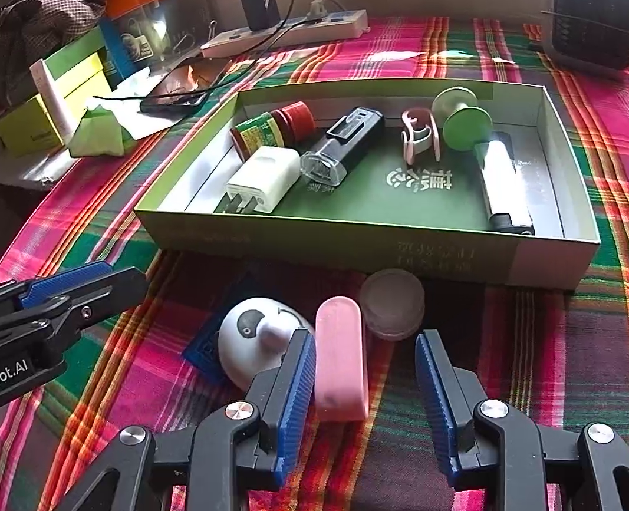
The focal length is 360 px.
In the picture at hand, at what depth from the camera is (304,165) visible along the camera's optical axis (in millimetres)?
221

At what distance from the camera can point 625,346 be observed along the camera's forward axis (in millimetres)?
113

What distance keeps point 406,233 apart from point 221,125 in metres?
0.190

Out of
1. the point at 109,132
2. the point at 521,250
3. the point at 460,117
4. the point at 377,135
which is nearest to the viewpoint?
the point at 521,250

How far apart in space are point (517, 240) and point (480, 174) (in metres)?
0.077

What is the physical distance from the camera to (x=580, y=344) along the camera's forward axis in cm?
12.2

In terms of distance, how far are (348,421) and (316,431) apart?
0.013 m

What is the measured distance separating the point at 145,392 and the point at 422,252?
150mm

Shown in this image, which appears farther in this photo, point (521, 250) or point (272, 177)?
point (272, 177)

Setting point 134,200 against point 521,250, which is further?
point 134,200

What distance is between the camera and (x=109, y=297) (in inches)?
5.56

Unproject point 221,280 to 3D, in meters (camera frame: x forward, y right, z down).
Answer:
(0.195, -0.051, 0.014)

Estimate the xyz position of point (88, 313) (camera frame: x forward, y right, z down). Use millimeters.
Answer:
(131, -97, 24)

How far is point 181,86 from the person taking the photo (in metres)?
0.379

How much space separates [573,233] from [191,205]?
234 mm

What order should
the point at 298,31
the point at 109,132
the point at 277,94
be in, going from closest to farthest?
the point at 277,94 → the point at 109,132 → the point at 298,31

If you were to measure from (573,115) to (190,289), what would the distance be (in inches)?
12.27

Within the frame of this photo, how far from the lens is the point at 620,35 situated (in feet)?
0.697

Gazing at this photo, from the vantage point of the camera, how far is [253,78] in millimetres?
387

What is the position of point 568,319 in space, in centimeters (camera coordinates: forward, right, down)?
(13.0, 11.2, 2.9)

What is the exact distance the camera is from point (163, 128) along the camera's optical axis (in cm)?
33.4

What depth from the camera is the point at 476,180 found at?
197mm

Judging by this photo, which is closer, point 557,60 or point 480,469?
point 480,469
